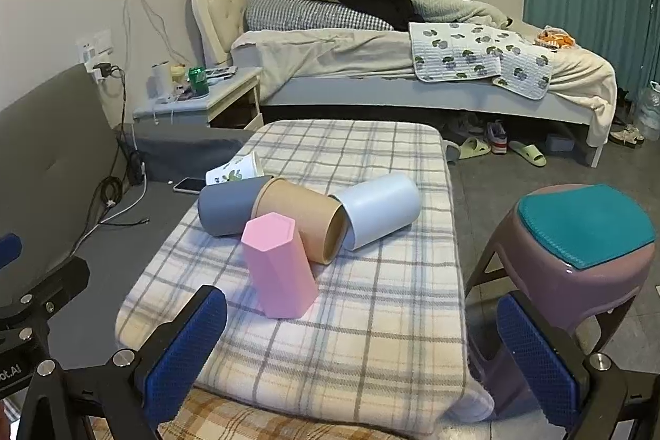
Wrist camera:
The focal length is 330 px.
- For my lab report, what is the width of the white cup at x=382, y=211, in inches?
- about 2.7 in
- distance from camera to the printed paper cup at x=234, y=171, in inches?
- about 17.2 in
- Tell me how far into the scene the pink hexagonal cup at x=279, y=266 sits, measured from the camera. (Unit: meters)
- about 0.273 m
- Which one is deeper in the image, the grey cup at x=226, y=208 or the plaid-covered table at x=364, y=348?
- the grey cup
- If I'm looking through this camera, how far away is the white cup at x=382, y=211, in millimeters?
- about 368 mm
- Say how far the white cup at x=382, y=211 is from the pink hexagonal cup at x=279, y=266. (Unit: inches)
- about 5.6 in
